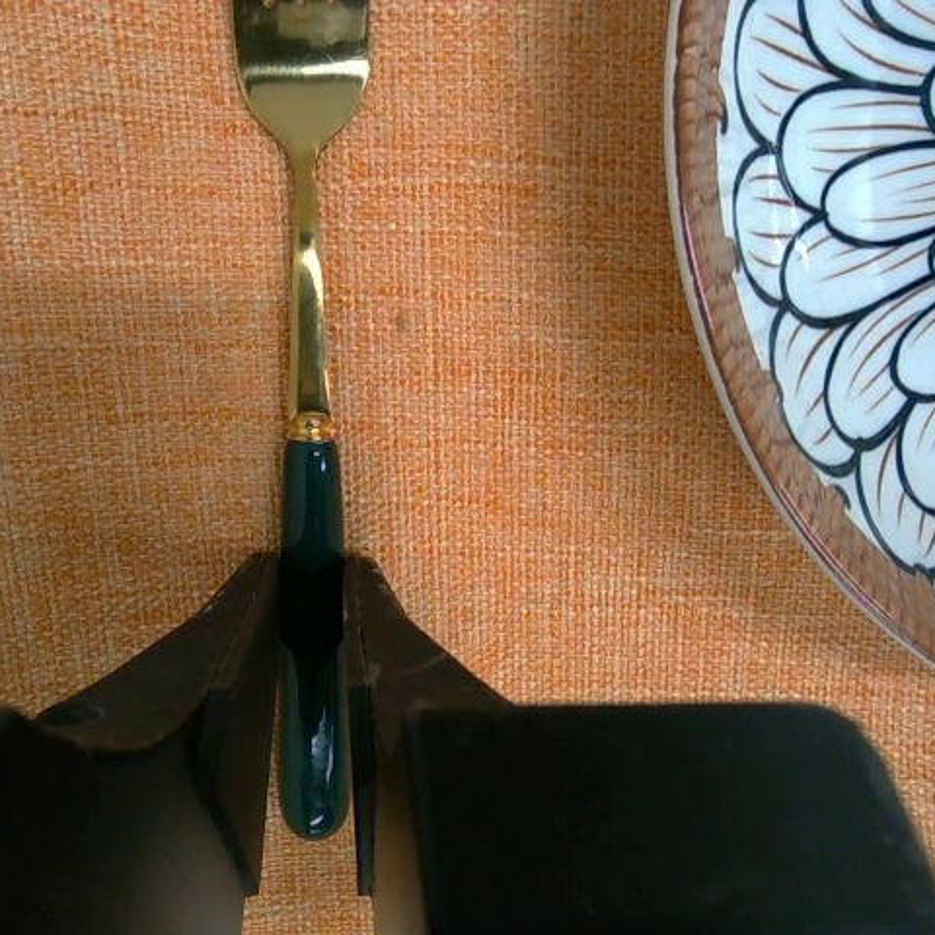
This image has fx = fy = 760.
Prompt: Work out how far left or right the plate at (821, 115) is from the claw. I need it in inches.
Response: It's 3.3 inches to the right.

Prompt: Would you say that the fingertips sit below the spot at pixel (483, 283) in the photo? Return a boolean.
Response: True.

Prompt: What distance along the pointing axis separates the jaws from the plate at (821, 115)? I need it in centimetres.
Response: About 4.3 centimetres, forward only.

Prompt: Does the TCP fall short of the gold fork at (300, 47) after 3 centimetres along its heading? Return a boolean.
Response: true

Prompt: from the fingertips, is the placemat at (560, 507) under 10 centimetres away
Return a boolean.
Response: true

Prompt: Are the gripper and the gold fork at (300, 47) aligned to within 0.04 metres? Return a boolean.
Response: false

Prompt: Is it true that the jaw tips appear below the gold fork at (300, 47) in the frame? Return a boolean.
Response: True.

